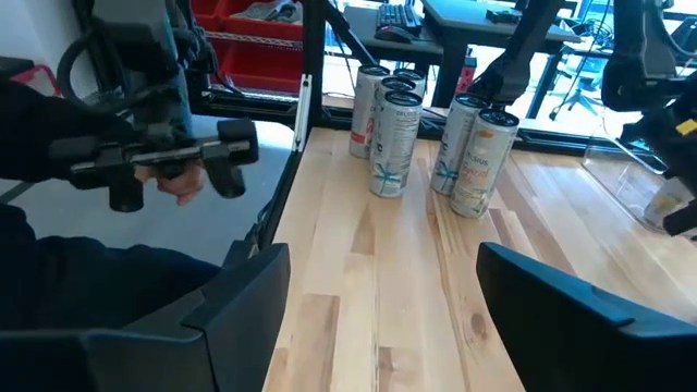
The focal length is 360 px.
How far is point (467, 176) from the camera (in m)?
0.506
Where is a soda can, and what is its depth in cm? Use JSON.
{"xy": [400, 105], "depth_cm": 47.4}
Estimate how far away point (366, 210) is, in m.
0.533
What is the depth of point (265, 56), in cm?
234.2
